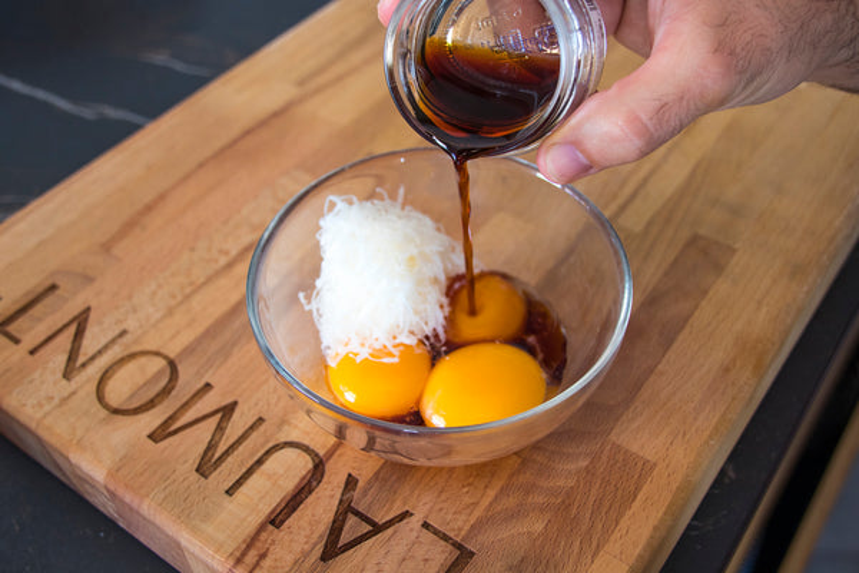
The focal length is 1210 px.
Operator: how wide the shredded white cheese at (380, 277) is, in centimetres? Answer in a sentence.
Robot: The shredded white cheese at (380, 277) measures 4.4cm across.
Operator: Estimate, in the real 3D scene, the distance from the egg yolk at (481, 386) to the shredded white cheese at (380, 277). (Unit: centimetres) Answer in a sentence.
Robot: From the egg yolk at (481, 386) to the shredded white cheese at (380, 277) it is 5.3cm.
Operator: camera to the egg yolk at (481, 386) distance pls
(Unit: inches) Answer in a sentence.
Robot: Seen from the camera, the egg yolk at (481, 386) lies at a depth of 15.6in.
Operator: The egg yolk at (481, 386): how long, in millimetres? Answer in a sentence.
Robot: Lengthwise, the egg yolk at (481, 386) comes in at around 41mm.
